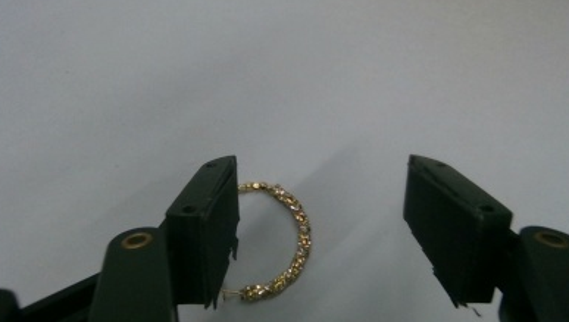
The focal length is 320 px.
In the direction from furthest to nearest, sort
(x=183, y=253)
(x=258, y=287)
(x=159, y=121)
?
(x=159, y=121)
(x=258, y=287)
(x=183, y=253)

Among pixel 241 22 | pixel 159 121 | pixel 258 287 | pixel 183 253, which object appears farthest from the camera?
pixel 241 22

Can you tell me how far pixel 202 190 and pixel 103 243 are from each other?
0.072m

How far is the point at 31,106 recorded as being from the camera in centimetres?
14.5

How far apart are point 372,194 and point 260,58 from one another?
8.6 cm

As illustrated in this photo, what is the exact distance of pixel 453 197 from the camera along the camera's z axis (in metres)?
0.075

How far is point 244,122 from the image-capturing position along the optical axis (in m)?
0.145

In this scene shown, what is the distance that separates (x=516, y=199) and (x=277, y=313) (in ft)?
0.364

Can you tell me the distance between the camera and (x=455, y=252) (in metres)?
0.074

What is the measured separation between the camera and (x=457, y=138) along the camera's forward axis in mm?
145

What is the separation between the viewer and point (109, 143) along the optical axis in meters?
0.139

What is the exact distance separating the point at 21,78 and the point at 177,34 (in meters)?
0.075

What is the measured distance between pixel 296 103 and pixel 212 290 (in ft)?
0.324

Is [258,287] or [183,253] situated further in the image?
[258,287]

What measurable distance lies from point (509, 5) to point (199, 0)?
176 mm

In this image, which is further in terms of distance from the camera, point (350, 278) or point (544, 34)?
point (544, 34)

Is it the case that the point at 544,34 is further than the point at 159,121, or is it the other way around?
the point at 544,34

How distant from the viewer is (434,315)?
11.5cm

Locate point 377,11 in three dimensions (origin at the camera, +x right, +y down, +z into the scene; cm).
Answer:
(5.1, -8.3, 17.5)

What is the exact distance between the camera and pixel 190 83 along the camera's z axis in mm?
153

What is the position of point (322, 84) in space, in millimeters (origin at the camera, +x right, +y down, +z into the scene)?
(19, -37, 154)

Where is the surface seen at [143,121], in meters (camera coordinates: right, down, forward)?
(-0.063, -0.018, 0.144)

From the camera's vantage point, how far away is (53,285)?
116mm
